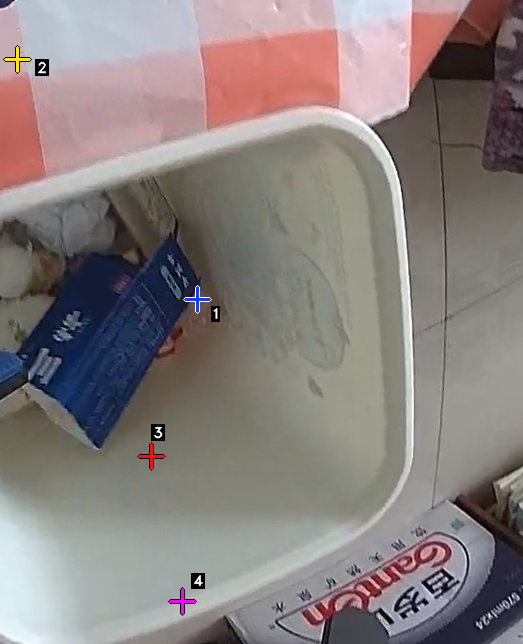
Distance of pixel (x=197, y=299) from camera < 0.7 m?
yes

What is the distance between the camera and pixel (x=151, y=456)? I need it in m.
0.376 m

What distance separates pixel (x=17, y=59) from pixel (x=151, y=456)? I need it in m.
0.283 m

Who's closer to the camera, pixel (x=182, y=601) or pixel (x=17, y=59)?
pixel (x=17, y=59)

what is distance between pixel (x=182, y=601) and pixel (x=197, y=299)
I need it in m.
0.230 m

